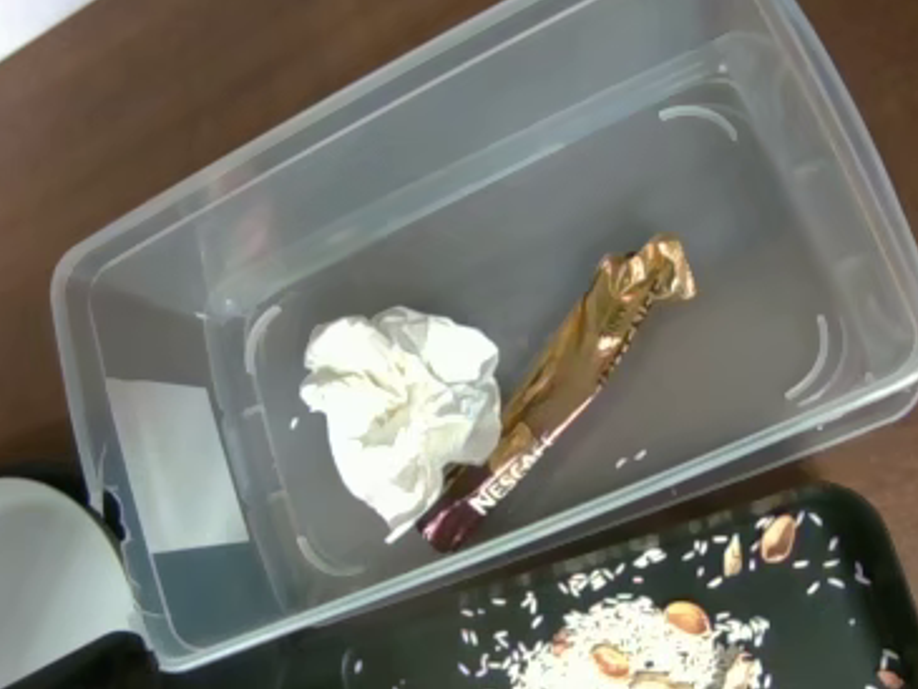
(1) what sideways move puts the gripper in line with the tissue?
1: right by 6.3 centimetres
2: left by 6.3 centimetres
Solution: 2
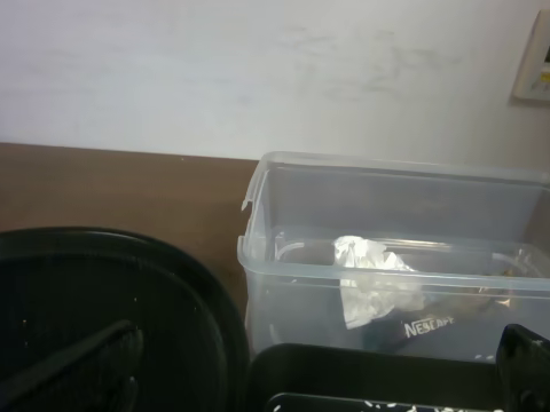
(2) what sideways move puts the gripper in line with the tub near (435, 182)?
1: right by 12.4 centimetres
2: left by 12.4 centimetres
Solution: 1
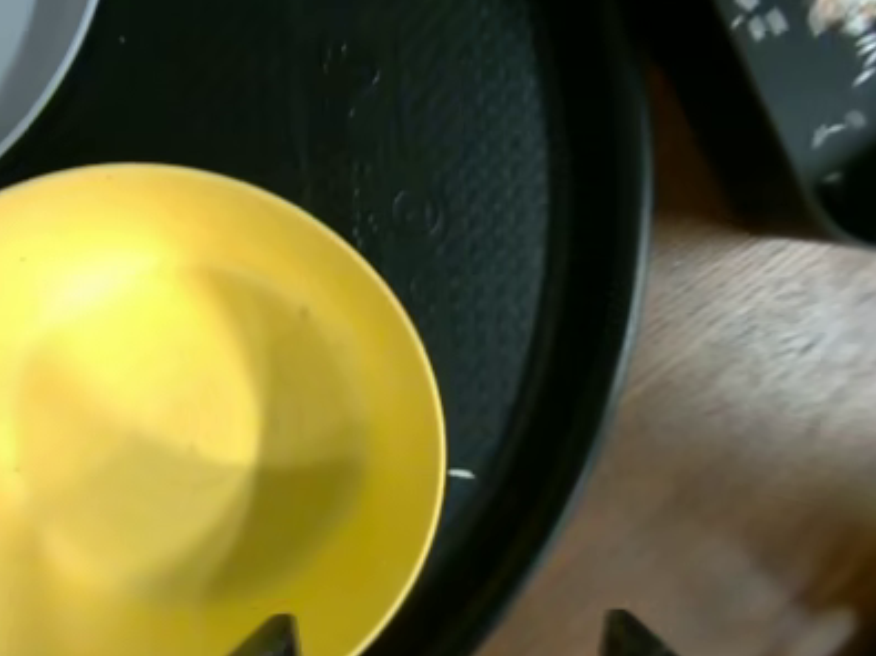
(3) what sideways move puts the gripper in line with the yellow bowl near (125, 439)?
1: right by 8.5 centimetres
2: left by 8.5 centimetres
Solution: 2
